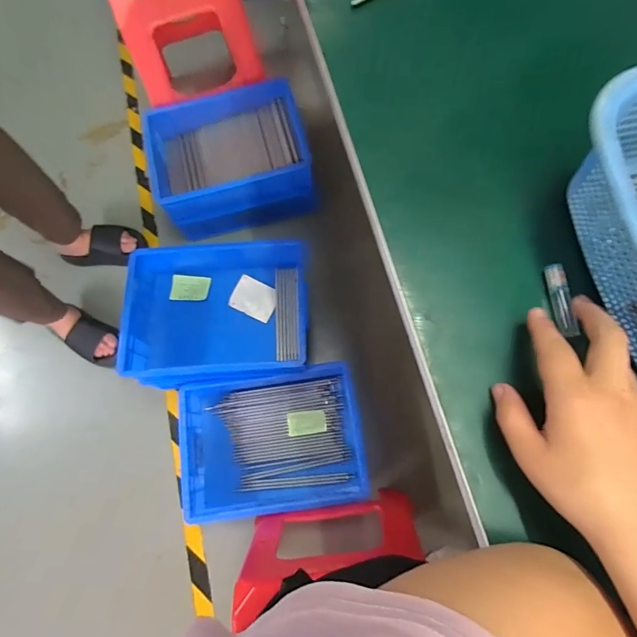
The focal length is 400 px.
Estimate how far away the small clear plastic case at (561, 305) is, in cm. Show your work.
Edges: (550, 264), (569, 338)
Physical span ≈ 5.9 cm
Apparent span = √((569 - 550)² + (338 - 264)²) = 76 px
Distance = focal length · physical span / apparent span = 400 · 5.9 / 76 = 31.1 cm
